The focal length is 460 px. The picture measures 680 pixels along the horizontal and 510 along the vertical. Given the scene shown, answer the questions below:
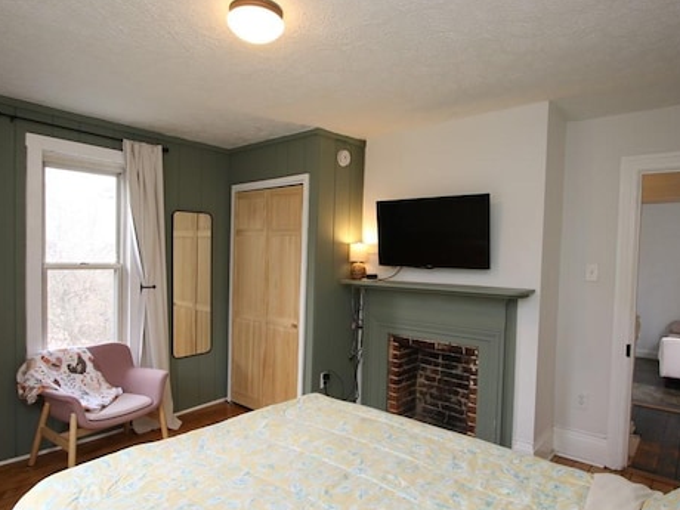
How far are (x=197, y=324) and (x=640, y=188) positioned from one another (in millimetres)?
3623

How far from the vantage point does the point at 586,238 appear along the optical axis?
3.32 m

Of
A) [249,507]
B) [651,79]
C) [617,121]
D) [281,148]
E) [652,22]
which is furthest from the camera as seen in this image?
[281,148]

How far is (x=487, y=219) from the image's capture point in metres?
3.22

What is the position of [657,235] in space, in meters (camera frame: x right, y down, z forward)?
(4.50, -0.27, 6.75)

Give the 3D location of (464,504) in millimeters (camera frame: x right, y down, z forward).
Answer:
(391, 786, 1437)

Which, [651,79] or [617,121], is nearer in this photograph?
[651,79]

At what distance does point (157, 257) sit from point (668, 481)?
397 cm

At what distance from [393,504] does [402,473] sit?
22 centimetres

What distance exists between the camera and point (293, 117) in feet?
11.0

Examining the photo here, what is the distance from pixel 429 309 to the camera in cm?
348

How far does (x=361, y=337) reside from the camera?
3.97m

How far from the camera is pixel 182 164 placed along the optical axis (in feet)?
13.2

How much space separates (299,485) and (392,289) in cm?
219

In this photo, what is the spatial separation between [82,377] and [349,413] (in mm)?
2055

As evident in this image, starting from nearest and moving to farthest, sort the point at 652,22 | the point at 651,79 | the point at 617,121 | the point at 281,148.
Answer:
the point at 652,22
the point at 651,79
the point at 617,121
the point at 281,148

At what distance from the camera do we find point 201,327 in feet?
13.7

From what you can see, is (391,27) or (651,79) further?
(651,79)

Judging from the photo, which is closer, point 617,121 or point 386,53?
point 386,53

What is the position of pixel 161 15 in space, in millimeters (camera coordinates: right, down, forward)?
(-743, -994, 1924)

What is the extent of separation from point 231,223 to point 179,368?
1.41 meters

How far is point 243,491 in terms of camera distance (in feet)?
4.78

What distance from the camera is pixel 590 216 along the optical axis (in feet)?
10.8
